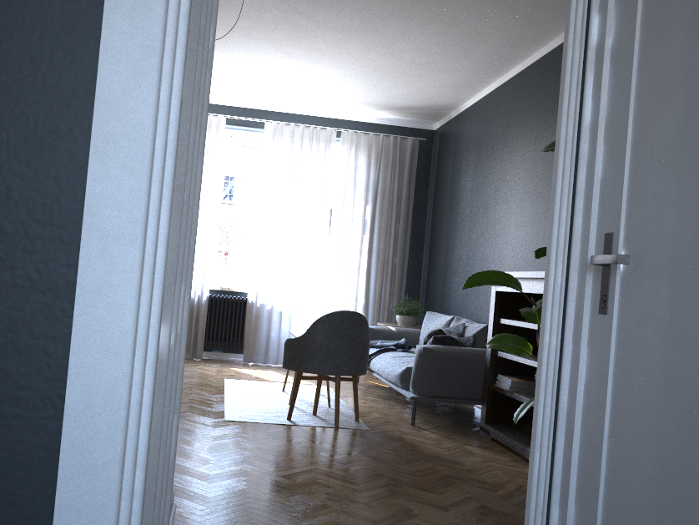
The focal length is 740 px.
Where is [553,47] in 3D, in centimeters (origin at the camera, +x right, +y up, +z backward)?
(157, 166, -578)

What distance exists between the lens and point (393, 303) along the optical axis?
8.71m

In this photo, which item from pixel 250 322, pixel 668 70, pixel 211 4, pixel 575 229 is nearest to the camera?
pixel 668 70

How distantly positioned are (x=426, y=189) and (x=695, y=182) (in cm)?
739

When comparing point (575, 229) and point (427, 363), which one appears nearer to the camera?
point (575, 229)

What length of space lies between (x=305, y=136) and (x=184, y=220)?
22.3 ft

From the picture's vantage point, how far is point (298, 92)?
792cm

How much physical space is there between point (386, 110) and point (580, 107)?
256 inches

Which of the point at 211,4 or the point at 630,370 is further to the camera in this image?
the point at 211,4

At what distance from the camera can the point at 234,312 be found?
8.55m

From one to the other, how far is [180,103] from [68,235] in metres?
0.23

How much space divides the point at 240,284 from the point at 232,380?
2058mm

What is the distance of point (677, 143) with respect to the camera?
1.68m

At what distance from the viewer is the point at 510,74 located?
21.8 feet

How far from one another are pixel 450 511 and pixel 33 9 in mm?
2968

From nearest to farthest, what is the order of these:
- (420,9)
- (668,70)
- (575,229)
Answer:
(668,70) → (575,229) → (420,9)

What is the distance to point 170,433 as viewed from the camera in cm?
187

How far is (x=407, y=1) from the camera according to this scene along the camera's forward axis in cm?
520

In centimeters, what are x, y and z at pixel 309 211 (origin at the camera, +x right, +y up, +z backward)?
(-47, 59, -853)

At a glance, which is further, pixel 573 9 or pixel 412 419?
pixel 412 419

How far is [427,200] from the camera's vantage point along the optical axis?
8.96 meters

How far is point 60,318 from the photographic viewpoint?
94 centimetres

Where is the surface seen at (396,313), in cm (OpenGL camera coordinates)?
(50, -54, -792)
